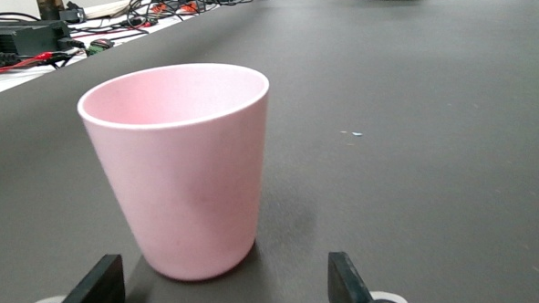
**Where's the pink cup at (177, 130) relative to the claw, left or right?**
Left

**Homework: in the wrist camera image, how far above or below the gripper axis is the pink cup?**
7.1 cm up

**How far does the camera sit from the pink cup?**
11.1 cm

